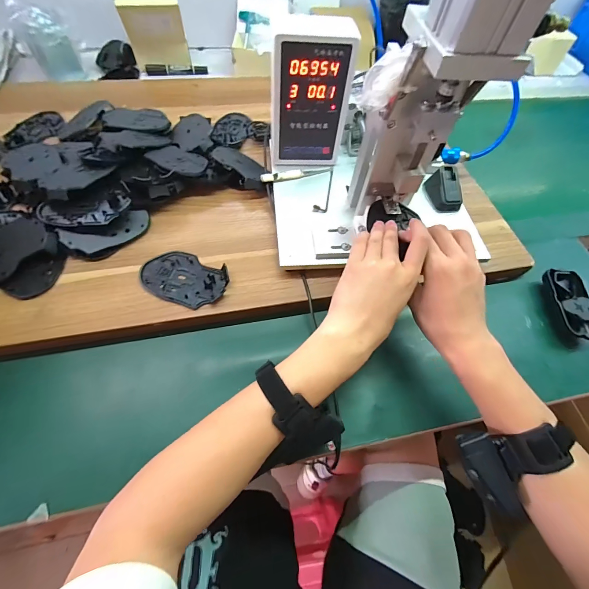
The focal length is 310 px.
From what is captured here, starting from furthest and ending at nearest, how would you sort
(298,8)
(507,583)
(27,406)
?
(507,583) > (298,8) > (27,406)

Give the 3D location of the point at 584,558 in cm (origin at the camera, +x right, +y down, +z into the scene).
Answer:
(24.9, 22.6, 26.4)

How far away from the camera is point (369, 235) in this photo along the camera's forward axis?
363mm

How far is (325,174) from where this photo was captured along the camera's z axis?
0.505 metres

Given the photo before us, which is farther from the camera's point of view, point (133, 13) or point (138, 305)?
point (133, 13)

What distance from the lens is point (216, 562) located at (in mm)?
387

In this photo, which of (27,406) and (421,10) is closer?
(421,10)

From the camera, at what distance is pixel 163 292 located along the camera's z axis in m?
0.399

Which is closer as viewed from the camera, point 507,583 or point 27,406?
point 27,406

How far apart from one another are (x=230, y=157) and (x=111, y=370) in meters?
0.363

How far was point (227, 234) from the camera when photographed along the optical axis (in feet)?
1.517

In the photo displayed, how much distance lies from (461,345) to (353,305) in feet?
0.385

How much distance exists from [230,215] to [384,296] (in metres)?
0.288

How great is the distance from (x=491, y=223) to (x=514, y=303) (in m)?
0.139

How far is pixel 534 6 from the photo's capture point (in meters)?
0.209

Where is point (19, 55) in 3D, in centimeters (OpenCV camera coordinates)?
(-62.5, -54.3, 69.9)

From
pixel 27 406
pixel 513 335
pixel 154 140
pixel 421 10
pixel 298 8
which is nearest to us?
pixel 421 10

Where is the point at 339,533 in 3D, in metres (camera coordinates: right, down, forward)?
(0.074, 0.393, 0.505)

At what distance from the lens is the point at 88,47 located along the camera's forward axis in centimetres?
74.1

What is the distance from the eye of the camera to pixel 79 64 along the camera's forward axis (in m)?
0.670

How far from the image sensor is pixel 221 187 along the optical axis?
0.496 m

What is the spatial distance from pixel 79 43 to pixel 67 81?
14.2cm

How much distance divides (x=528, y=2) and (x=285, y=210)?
312mm
